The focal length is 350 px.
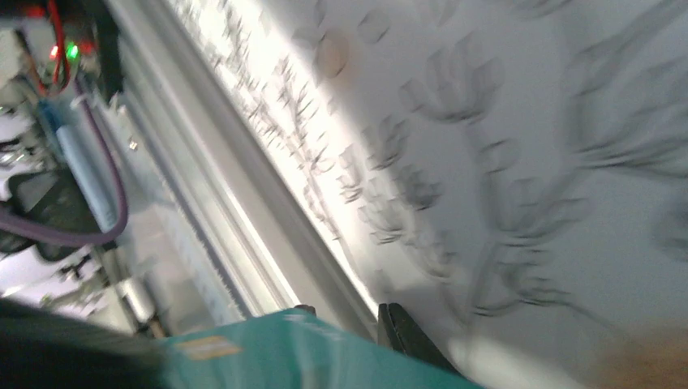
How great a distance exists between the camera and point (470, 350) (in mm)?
78

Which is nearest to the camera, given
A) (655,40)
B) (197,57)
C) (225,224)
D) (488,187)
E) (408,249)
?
(655,40)

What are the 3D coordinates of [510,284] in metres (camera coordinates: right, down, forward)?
(0.031, 0.016, 0.065)

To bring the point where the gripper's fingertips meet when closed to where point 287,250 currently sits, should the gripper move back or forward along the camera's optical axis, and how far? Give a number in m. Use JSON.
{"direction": "forward", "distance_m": 0.044}

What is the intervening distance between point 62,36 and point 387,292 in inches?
11.04

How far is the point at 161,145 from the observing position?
195 mm

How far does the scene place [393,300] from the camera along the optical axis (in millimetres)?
93

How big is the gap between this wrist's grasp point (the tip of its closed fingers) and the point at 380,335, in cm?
1.3

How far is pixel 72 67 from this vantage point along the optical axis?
0.803 feet

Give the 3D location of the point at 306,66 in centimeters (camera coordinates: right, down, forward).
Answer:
(-1.0, -3.3, 8.6)

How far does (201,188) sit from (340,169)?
0.106m

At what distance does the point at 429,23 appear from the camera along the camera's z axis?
0.059 m

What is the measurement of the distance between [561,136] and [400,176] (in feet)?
0.107

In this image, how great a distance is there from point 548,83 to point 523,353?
5.1 cm

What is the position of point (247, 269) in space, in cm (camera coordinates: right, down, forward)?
(-4.5, 3.3, 15.9)

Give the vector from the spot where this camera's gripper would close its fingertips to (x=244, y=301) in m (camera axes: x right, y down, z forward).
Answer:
(-0.053, 0.019, 0.081)

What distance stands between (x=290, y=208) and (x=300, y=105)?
0.050m

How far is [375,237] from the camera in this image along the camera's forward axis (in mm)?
90

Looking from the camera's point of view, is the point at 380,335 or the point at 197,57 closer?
the point at 380,335

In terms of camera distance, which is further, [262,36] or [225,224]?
[225,224]

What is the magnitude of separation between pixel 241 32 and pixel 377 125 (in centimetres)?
5.8

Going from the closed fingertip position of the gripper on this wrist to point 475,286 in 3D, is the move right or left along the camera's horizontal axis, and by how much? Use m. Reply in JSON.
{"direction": "right", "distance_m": 0.025}

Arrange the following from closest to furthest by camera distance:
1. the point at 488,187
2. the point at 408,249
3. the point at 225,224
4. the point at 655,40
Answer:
1. the point at 655,40
2. the point at 488,187
3. the point at 408,249
4. the point at 225,224

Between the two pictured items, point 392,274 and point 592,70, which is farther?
point 392,274

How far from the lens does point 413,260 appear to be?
82 millimetres

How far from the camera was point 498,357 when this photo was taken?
0.073 m

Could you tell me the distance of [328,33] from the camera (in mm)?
77
